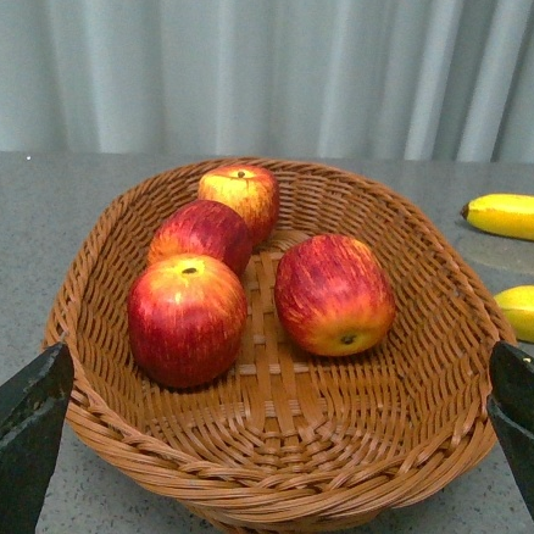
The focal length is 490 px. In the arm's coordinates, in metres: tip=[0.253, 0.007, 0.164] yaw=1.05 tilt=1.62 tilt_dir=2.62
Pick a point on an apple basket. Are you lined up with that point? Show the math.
Apple basket: pixel (302, 485)
Where the gripper would land if lowered vertically: below the image
Offset right in the image ≈ 0.018 m
Offset up in the image ≈ 0.030 m
Image right, in the arm's axes = (cos(yaw), sin(yaw)) = (cos(1.05), sin(1.05)) = (0.498, 0.867)
Image up, in the arm's axes = (-sin(yaw), cos(yaw)) = (-0.867, 0.498)
Move = offset right * image right + offset up * image up = 0.018 * (0.498, 0.867) + 0.030 * (-0.867, 0.498) = (-0.017, 0.031) m
New position = tip + move = (0.253, 0.007) + (-0.017, 0.031) = (0.236, 0.038) m
Distance to move = sqrt((-0.017)^2 + 0.031^2) = 0.035 m
Lined up (within 0.02 m)? 0.035 >= 0.02, so no
